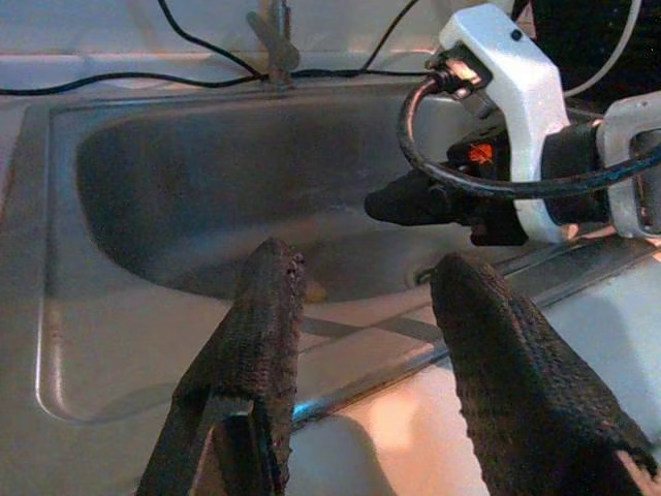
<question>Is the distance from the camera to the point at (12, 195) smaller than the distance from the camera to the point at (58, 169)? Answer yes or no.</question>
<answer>yes</answer>
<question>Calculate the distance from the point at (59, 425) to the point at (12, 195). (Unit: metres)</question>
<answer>roughly 0.180 m</answer>
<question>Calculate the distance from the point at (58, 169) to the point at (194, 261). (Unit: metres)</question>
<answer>roughly 0.200 m</answer>
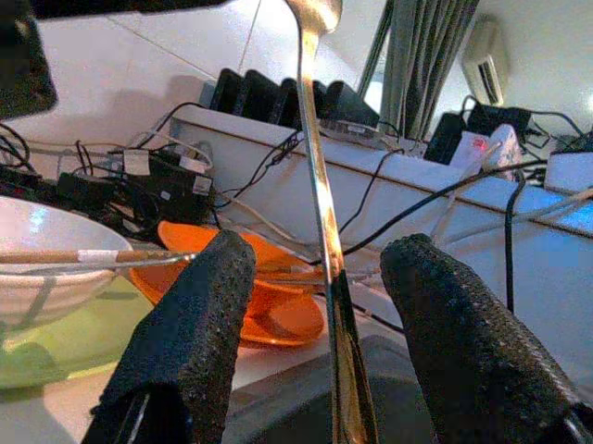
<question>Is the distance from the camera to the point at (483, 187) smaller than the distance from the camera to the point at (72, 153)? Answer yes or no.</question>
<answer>yes</answer>
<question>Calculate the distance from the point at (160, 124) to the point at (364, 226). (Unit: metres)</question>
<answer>roughly 0.528 m</answer>
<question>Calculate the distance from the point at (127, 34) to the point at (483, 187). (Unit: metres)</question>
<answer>roughly 0.685 m</answer>
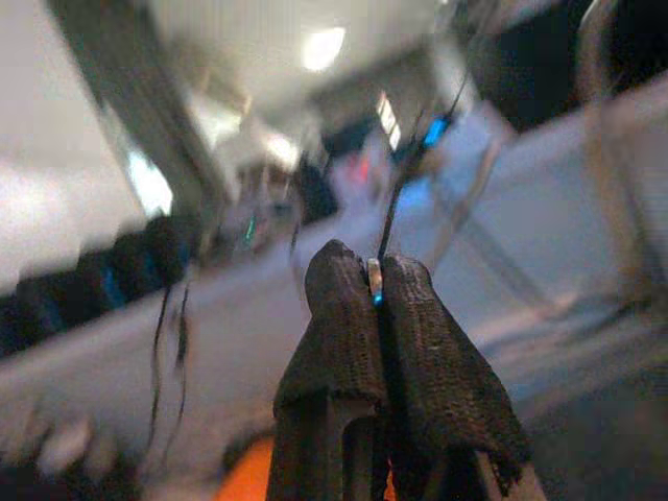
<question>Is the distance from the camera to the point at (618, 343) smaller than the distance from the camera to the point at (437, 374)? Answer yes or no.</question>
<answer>no</answer>
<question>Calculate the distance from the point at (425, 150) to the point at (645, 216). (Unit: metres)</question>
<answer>roughly 0.256 m</answer>
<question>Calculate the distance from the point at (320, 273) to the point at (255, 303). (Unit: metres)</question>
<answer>roughly 0.440 m</answer>
